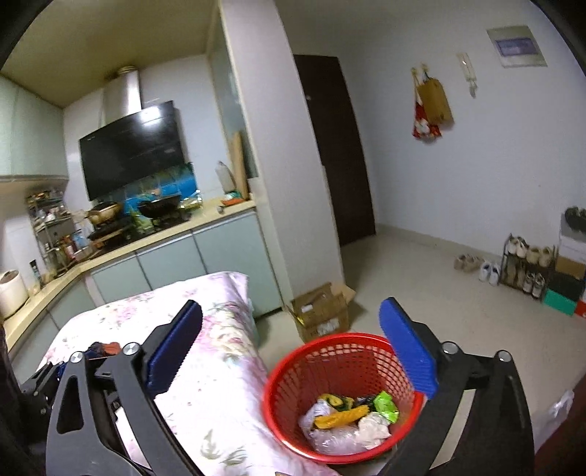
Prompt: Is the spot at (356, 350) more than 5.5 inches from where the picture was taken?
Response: Yes.

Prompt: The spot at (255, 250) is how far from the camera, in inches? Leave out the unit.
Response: 51.8

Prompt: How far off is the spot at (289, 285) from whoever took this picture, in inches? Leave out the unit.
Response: 45.3

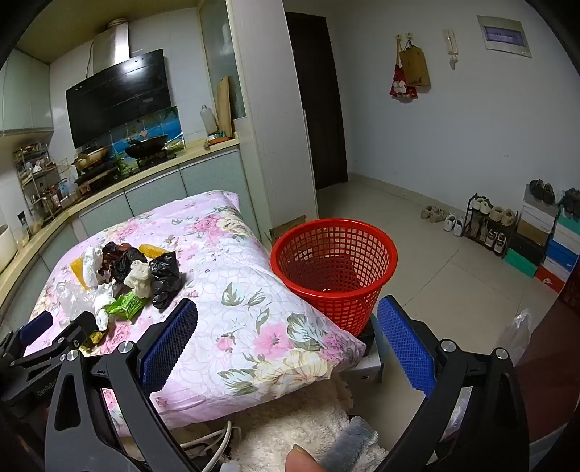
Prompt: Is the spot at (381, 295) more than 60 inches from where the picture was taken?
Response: No.

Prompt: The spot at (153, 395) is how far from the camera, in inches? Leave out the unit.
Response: 6.1

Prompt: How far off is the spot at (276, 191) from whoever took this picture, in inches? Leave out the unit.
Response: 47.4

